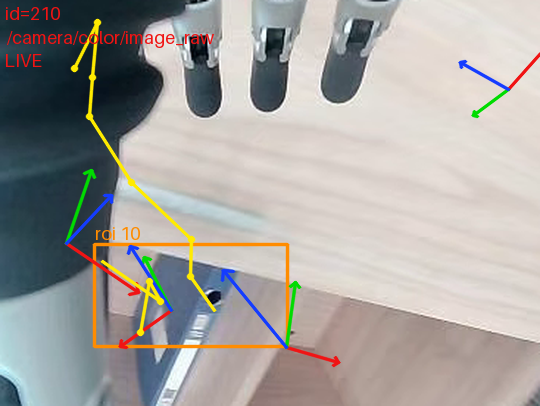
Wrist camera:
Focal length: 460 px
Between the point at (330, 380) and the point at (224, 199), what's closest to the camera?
The point at (224, 199).
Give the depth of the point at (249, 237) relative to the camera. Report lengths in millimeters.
327 millimeters.
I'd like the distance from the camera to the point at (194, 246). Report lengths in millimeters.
316 millimeters.
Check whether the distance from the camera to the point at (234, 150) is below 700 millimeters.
Yep.
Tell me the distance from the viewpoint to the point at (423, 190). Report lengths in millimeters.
357 millimeters.
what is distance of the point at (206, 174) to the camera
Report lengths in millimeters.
300 millimeters.
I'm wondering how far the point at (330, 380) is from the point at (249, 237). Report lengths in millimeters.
524 millimeters.
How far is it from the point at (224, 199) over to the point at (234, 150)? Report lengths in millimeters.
33 millimeters.
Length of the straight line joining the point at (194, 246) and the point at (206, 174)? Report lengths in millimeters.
52 millimeters.
